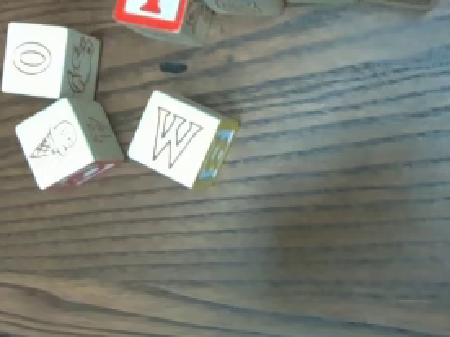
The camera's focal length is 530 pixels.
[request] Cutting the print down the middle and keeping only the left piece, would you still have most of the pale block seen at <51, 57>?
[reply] yes
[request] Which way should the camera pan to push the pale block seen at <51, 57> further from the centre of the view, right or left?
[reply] right
